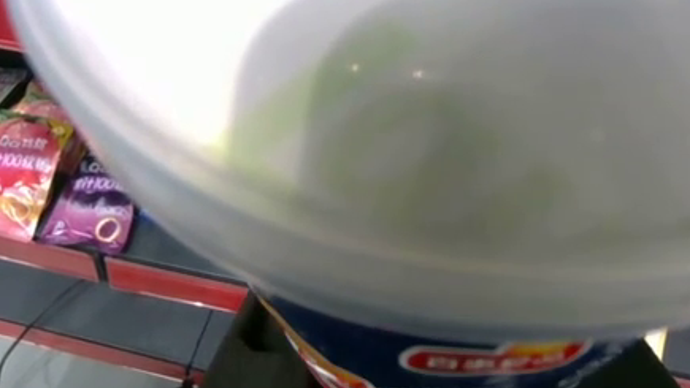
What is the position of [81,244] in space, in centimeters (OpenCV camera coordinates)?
(-32.6, 6.4, 66.1)

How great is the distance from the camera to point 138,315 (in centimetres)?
103.1

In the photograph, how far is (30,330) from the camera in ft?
3.426

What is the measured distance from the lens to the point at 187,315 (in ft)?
3.379

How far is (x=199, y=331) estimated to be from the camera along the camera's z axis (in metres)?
1.009

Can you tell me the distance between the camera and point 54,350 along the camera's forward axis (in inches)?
42.49

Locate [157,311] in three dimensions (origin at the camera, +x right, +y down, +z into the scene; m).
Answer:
(-0.369, 0.234, 1.038)

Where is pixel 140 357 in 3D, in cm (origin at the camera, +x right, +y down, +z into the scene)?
(-39.2, 31.6, 100.5)

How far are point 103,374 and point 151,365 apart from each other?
0.116 meters

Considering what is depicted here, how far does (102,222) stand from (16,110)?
23.0 cm

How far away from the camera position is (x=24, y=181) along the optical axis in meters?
0.698

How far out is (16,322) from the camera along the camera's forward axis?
1.050 meters

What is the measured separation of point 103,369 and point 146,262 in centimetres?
54.1

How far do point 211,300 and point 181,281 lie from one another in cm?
4.3

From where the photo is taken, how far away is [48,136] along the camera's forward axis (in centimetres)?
71.1

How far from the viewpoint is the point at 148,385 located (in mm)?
1031
